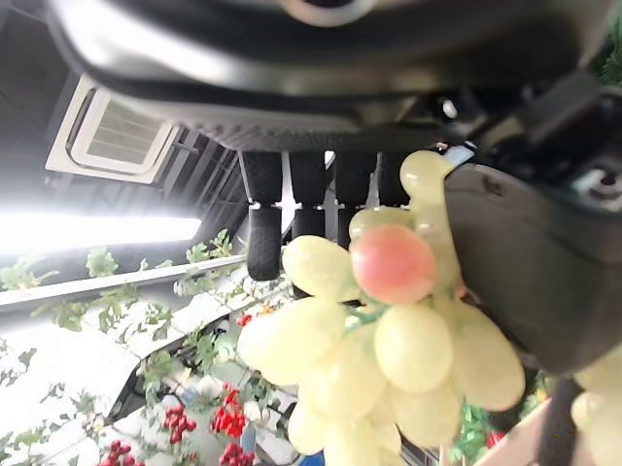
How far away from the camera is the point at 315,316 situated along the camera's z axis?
82 mm

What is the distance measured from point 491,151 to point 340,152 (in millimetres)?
67

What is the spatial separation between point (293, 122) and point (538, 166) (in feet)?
0.170

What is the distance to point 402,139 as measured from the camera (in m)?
0.077

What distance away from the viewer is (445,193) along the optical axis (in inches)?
3.03

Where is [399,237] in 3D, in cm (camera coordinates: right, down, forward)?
(1.8, -0.2, 7.0)

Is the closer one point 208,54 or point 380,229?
point 208,54

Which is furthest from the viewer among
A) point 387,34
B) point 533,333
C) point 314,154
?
point 314,154

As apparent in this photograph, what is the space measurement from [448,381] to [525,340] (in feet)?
0.069

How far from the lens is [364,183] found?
0.442ft

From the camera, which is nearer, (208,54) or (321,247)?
(208,54)

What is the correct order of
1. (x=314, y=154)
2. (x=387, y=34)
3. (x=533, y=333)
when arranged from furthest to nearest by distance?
(x=314, y=154) → (x=533, y=333) → (x=387, y=34)

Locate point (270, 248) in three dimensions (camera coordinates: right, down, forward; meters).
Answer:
(-0.025, 0.002, 0.134)

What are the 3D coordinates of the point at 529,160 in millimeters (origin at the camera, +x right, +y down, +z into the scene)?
(42, -17, 61)

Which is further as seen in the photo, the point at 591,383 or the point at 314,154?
the point at 314,154

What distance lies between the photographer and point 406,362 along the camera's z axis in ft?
0.214

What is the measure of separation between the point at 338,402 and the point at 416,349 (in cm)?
2.4

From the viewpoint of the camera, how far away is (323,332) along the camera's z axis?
0.080 m

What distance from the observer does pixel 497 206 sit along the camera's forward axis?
0.065 metres

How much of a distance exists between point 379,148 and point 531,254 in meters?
0.051

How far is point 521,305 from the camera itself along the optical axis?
6.8 centimetres

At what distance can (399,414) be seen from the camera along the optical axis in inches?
3.08

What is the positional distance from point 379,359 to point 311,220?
90mm
